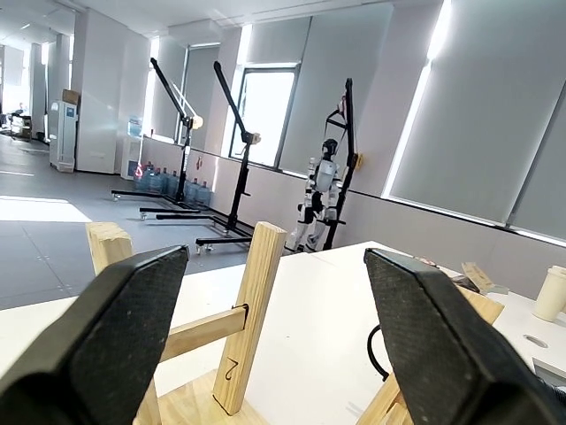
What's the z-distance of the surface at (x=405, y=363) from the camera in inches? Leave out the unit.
2.8
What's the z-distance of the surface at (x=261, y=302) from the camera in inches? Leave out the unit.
9.7
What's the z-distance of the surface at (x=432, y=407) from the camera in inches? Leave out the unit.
2.4
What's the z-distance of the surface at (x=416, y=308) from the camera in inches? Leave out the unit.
2.6
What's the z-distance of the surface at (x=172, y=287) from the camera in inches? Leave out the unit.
3.5
